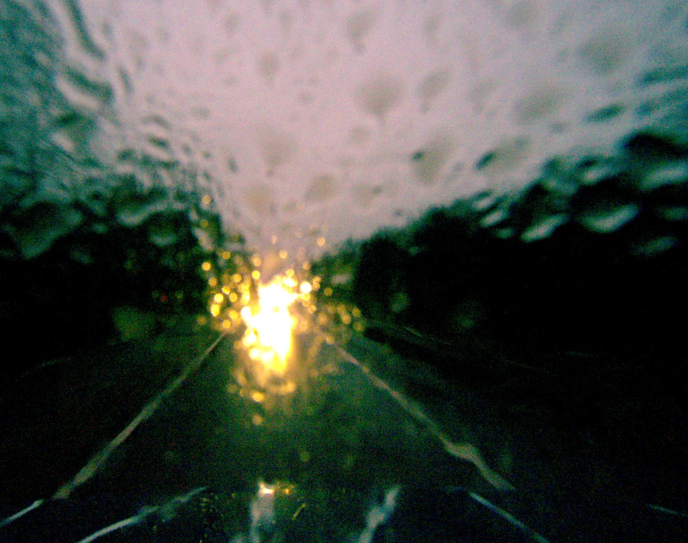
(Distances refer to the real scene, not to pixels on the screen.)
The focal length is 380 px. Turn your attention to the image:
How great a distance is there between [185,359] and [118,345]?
5.26 meters

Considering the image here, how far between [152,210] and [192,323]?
71.6ft

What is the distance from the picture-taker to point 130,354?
33.3 ft

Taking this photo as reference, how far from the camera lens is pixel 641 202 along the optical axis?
782 inches

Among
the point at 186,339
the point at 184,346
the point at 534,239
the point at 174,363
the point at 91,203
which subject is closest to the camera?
the point at 174,363

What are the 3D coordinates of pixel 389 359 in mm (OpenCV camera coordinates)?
(977, 2097, 9303)

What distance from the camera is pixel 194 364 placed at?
328 inches

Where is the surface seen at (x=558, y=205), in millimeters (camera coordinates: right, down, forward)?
(13454, -4146, 28579)

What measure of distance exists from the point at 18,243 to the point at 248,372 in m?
15.6

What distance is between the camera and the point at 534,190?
94.3ft

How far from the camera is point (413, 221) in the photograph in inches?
1794

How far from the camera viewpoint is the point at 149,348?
11221mm

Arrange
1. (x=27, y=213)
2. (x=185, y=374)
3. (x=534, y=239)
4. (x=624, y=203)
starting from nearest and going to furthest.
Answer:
(x=185, y=374) → (x=27, y=213) → (x=624, y=203) → (x=534, y=239)

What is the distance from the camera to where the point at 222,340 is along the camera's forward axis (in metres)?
12.3

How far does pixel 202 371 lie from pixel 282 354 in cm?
238

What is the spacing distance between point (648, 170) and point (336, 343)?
22142 millimetres

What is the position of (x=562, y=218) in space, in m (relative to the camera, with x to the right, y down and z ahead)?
(11.94, -2.89, 24.95)

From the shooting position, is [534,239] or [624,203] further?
[534,239]

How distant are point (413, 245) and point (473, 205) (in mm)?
9123

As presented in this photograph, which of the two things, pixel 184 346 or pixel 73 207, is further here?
pixel 73 207

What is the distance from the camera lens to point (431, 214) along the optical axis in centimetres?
3920

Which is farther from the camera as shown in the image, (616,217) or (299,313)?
(299,313)

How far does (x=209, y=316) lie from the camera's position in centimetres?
2496
